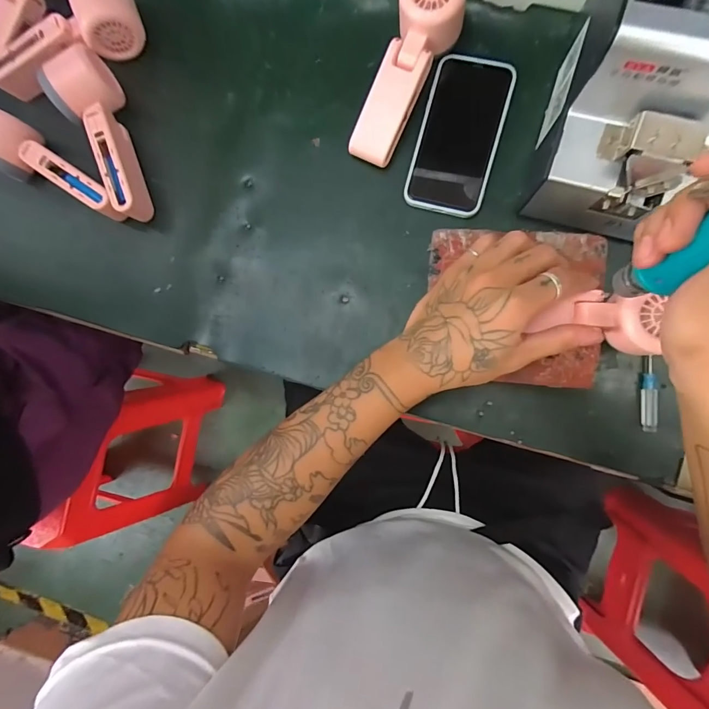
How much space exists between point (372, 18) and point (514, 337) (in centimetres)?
35.2

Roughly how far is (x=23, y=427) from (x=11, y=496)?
91 mm

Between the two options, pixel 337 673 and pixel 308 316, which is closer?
pixel 337 673

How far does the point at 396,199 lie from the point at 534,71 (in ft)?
0.568

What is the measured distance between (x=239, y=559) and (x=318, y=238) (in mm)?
303

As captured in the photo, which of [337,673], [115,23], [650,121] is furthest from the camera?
[115,23]

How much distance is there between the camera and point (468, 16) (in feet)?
1.242

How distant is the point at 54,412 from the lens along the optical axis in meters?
0.589

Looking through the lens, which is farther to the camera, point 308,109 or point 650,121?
point 308,109

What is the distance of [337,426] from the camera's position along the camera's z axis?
321 mm

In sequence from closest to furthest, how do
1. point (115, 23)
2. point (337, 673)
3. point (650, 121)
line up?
point (337, 673) → point (650, 121) → point (115, 23)

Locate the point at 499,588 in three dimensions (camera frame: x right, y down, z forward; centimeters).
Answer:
(13.3, 21.4, 36.4)

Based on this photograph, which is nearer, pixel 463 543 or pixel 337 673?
pixel 337 673

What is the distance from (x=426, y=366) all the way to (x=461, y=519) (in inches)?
11.33

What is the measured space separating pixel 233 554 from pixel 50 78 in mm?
459

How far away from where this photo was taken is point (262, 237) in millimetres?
417

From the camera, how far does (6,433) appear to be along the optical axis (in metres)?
0.526

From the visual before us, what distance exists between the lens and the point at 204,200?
1.372 ft

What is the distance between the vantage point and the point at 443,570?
36.5 cm

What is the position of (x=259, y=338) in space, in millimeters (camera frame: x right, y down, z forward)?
(-99, -17, 414)

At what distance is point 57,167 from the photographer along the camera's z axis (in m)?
0.393

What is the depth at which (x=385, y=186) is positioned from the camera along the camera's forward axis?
0.394 m

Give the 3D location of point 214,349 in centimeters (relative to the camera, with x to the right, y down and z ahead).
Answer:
(-14.5, -0.5, 41.2)
